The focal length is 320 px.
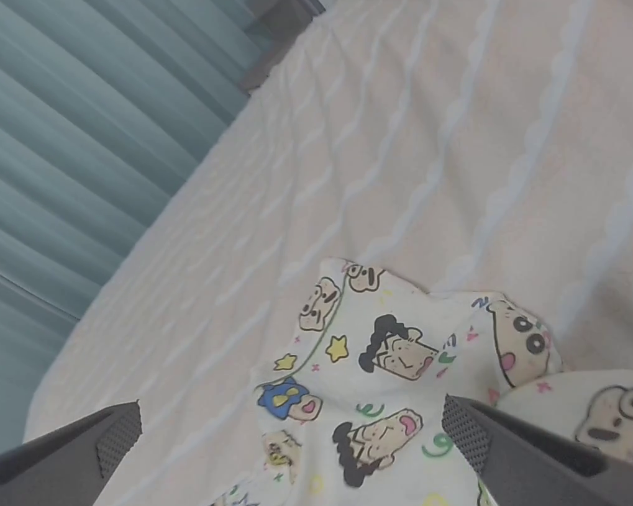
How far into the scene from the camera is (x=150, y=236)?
0.93 meters

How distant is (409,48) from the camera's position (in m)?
0.31

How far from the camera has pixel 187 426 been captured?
325mm

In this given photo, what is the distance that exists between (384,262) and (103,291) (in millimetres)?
1102

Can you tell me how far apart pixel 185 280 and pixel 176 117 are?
3.188ft

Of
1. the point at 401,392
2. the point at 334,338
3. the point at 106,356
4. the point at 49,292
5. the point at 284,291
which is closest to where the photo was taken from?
the point at 401,392

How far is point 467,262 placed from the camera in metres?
0.22

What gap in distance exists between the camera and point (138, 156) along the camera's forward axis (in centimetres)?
119.0

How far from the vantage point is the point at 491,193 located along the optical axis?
223mm

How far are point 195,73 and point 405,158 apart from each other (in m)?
1.25

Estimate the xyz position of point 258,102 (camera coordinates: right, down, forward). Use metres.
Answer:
(-0.160, -0.430, 0.857)

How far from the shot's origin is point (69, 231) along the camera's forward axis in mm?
1153

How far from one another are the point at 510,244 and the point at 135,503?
486 millimetres

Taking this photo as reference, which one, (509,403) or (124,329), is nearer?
(509,403)

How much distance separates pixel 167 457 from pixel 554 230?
436 mm

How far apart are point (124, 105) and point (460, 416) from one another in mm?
1441

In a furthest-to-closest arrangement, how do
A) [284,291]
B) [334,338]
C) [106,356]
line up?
[106,356], [284,291], [334,338]

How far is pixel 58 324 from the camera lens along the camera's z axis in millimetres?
1248

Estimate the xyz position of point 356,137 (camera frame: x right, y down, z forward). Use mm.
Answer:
(50, -137, 372)

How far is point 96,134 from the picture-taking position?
1.07 meters

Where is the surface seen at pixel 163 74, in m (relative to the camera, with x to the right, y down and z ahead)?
(-0.613, -0.732, 1.116)

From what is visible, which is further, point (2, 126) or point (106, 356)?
point (2, 126)

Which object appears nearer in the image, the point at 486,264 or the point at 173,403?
the point at 486,264
